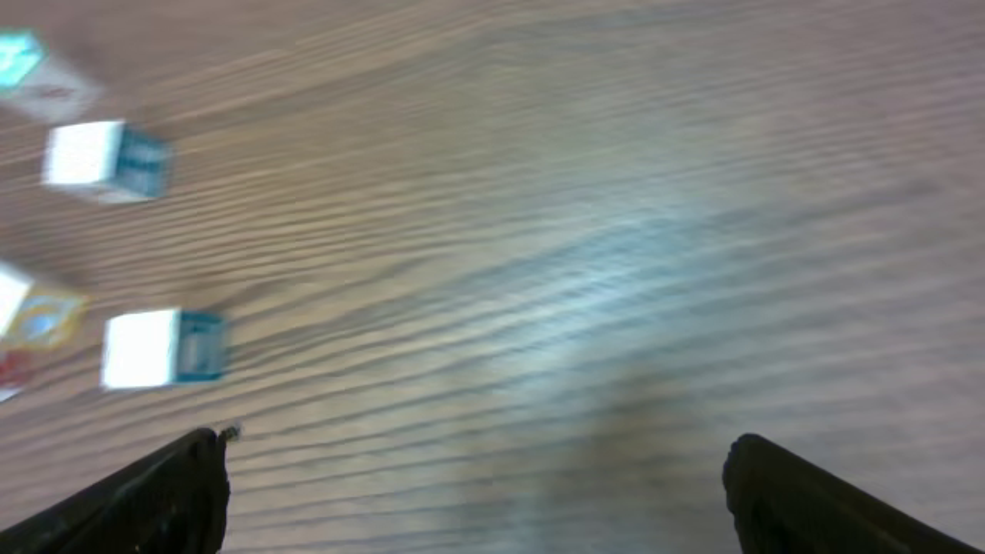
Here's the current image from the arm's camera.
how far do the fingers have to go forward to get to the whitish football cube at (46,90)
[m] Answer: 0.195
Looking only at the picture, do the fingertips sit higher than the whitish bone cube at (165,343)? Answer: no
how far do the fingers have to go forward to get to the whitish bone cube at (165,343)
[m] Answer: 0.098
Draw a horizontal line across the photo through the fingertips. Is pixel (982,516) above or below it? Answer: below
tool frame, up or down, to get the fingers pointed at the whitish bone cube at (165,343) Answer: down
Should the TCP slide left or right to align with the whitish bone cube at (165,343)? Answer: left
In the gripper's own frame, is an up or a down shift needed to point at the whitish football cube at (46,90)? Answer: up
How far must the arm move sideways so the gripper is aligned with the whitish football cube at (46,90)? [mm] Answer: 226 left
